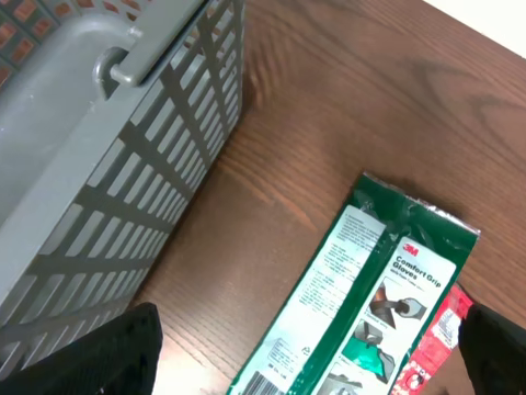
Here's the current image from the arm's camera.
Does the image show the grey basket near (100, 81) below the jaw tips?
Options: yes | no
no

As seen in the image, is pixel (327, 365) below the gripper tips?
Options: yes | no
yes

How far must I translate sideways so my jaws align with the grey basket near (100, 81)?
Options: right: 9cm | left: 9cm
left: 9cm

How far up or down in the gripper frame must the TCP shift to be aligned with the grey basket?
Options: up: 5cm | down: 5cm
up: 5cm

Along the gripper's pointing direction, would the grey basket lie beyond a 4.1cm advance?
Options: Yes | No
Yes

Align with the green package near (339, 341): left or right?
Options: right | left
right

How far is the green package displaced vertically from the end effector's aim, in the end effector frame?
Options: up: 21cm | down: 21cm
down: 21cm

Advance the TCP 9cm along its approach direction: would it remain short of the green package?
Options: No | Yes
Yes

